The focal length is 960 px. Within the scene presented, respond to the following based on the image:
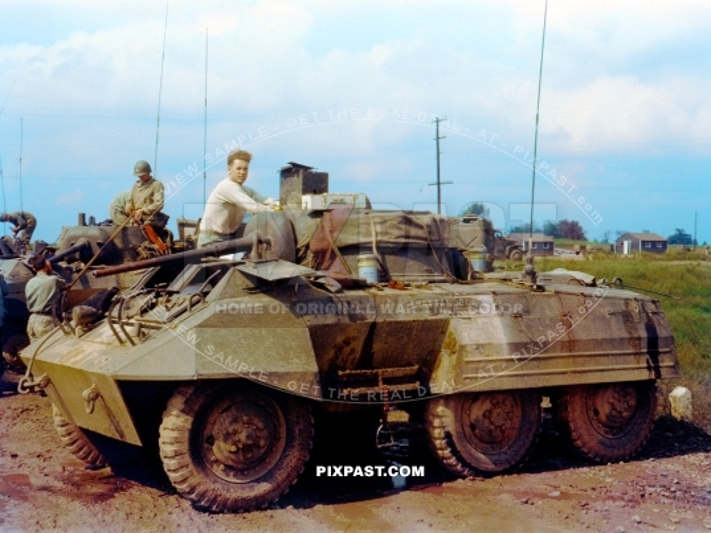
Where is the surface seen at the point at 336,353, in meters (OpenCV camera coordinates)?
(-0.15, 0.69, 7.55)

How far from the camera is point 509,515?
278 inches

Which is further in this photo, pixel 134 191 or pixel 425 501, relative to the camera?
pixel 134 191

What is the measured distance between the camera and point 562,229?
13.0 meters

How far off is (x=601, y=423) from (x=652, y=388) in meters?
0.61

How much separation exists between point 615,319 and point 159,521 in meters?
4.37

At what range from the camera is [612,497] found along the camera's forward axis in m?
7.52

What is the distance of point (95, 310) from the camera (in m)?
8.42

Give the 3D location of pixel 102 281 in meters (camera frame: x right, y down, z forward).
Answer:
(-3.26, 0.19, 12.38)

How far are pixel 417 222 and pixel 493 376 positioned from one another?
1698mm

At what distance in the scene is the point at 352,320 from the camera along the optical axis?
7.44 metres

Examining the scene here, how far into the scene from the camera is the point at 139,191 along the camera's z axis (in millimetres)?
12439

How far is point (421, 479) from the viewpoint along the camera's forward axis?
8186 millimetres

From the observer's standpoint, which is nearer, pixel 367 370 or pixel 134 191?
pixel 367 370

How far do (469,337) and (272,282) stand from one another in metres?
1.72

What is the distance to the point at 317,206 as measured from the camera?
28.8 feet

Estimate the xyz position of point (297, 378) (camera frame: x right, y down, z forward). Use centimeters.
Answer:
(-42, 82, 699)

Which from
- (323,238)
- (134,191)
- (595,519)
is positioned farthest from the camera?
(134,191)

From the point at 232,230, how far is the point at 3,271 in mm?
5780

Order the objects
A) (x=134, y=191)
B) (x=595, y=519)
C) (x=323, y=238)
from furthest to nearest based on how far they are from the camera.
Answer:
(x=134, y=191), (x=323, y=238), (x=595, y=519)

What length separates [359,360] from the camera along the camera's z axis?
25.3ft

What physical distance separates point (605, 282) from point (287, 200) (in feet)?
10.8
